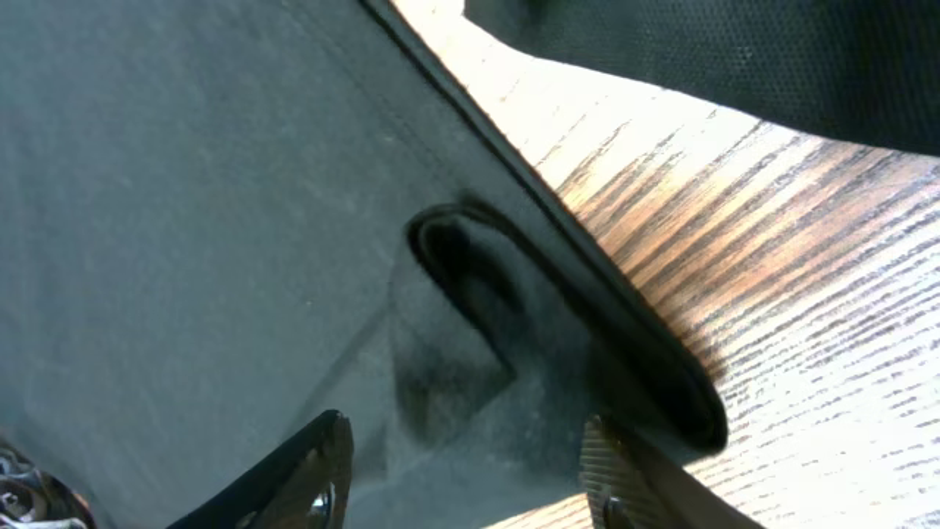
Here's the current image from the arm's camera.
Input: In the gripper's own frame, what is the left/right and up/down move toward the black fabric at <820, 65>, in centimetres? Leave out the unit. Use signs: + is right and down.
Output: 5.4, -6.9
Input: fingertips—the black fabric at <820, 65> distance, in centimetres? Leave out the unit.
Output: 8.7
